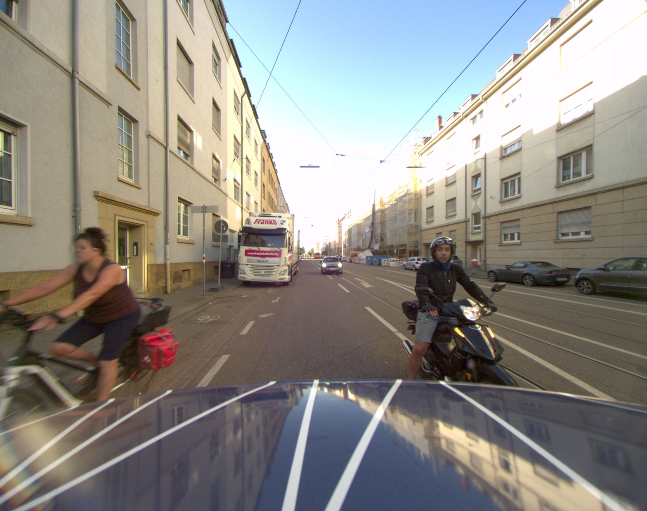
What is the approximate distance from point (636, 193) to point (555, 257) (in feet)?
14.9

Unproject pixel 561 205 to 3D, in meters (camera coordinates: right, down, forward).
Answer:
(13.66, -2.85, 14.50)

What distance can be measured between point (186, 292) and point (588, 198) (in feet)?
66.9

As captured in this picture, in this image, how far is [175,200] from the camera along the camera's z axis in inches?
379

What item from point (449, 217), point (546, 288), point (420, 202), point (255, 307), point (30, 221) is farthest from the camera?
point (420, 202)

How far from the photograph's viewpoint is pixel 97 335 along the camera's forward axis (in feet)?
6.59

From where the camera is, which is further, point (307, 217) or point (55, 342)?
point (307, 217)

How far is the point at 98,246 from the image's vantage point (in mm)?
6046

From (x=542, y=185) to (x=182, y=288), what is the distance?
21.2 metres

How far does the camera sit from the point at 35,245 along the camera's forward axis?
15.1 ft

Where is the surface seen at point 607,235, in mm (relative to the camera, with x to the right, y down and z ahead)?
(13866, -979, 12385)

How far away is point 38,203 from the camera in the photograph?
4.66 m

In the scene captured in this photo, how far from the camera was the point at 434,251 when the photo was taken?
28.6 m

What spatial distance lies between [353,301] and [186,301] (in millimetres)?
5831

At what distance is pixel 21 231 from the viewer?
432 centimetres

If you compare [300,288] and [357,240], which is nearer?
[300,288]

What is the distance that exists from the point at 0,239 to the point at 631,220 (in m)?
20.9

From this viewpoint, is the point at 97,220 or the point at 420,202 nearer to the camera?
the point at 97,220

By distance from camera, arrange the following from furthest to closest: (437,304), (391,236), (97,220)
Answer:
1. (391,236)
2. (97,220)
3. (437,304)

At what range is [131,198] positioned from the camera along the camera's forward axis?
730cm

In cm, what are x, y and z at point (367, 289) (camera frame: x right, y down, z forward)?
(206, 161, 1160)

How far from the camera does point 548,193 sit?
15.3 m

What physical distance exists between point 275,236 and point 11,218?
8024 millimetres
